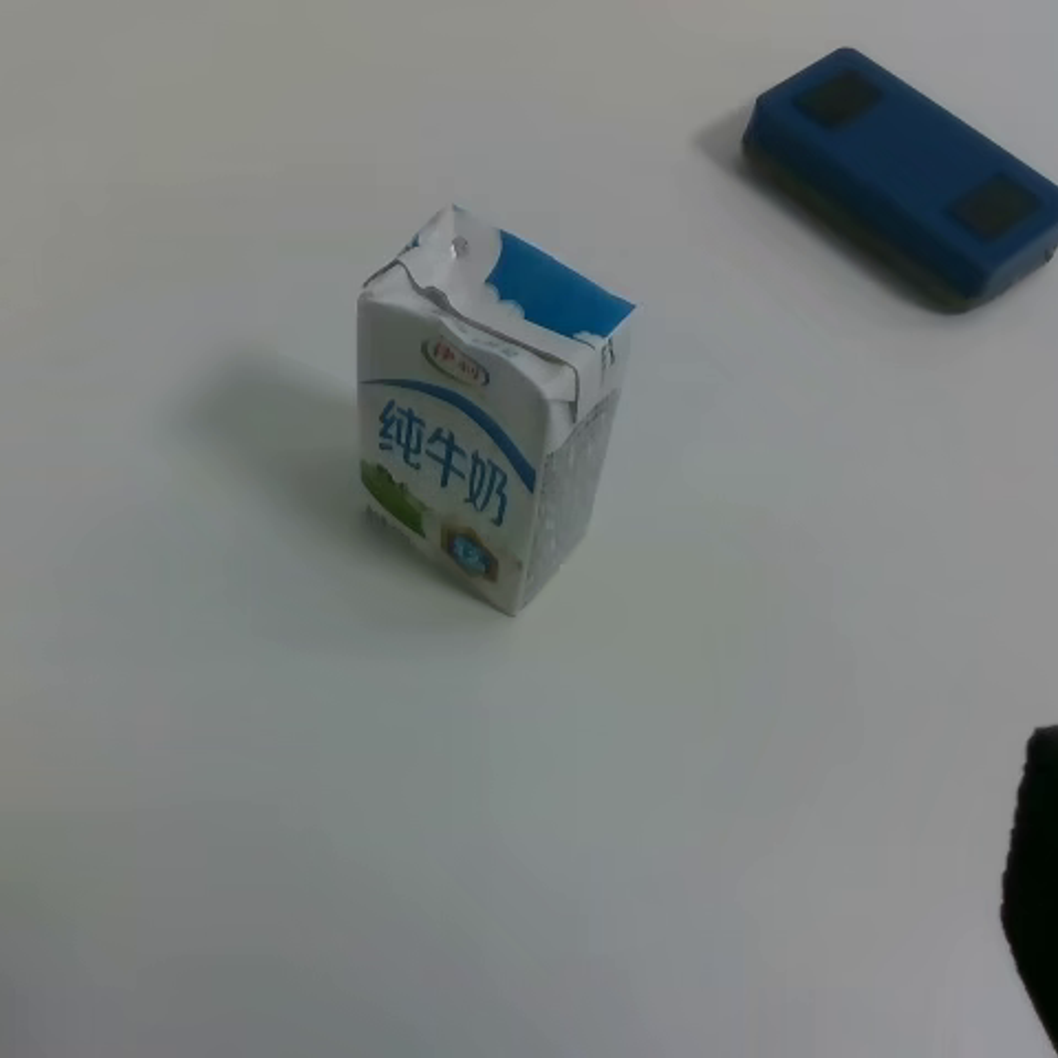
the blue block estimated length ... 0.12 m.
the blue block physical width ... 0.06 m.
